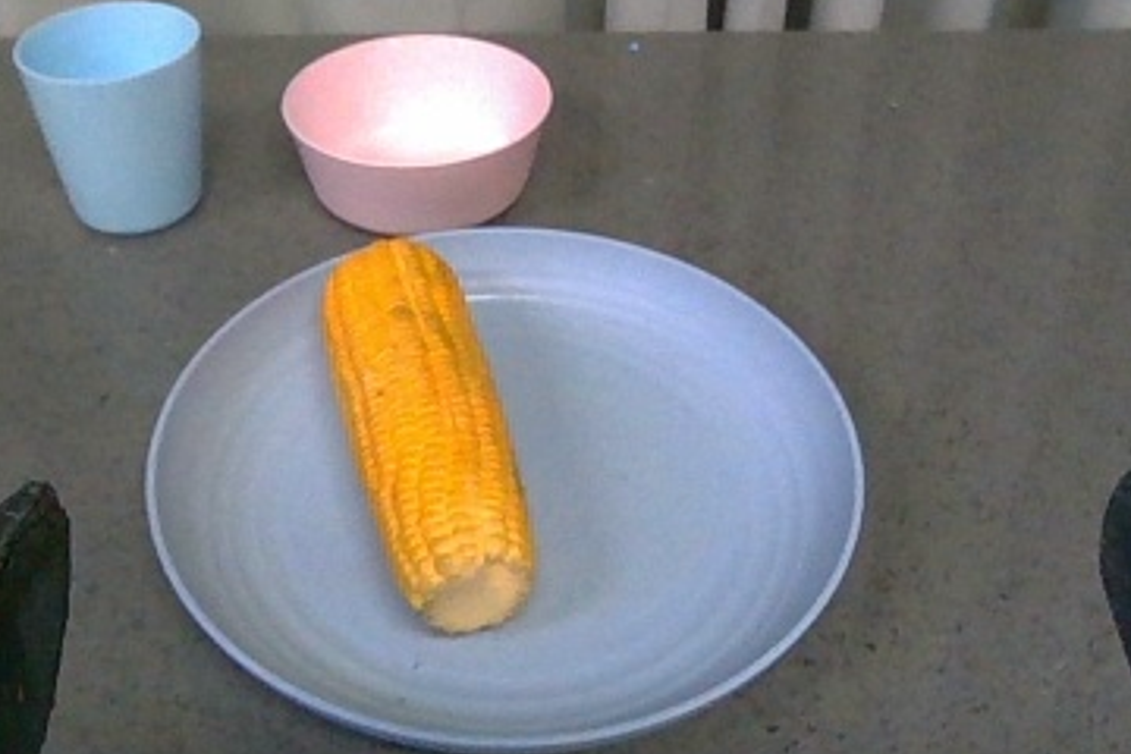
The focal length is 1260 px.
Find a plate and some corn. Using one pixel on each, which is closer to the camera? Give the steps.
Plate: pixel (683, 435), depth ≈ 42.6 cm
Corn: pixel (419, 397), depth ≈ 37.9 cm
Comparison: 37.9 < 42.6
Closer to the camera: corn
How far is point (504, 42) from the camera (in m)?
0.70
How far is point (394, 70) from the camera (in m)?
0.60
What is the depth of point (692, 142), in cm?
60.3
